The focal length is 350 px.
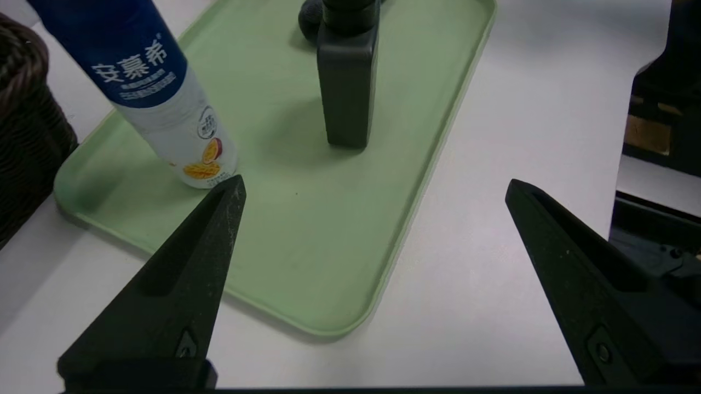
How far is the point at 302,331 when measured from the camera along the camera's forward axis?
9.35 inches

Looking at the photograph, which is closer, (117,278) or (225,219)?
(225,219)

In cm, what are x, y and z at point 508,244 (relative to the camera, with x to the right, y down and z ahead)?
(11.8, 3.3, 26.1)

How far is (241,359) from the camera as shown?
0.755 ft

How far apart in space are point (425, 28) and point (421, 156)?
0.501 ft

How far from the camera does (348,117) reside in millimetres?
259

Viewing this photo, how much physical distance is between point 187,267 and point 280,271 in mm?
176

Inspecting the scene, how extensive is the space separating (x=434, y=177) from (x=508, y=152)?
69 millimetres

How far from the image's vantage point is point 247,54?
1.132 feet

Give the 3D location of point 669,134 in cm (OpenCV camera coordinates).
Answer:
(39.5, -8.0, 43.2)

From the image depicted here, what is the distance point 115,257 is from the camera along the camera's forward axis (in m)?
0.261

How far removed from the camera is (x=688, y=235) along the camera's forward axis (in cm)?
38.4

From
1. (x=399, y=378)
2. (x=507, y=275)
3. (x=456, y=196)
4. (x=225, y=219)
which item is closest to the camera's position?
(x=225, y=219)

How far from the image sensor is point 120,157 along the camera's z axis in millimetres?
296

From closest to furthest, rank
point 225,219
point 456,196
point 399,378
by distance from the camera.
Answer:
1. point 225,219
2. point 399,378
3. point 456,196

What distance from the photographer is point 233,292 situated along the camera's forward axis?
0.243 metres

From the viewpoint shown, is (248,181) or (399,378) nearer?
(399,378)

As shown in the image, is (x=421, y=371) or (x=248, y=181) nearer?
(x=421, y=371)

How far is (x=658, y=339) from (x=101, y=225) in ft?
1.015

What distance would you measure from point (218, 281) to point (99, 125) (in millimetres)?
280

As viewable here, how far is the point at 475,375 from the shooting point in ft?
0.735

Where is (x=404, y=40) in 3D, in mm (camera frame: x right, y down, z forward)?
(54, -158, 350)

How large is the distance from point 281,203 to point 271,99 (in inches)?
4.14
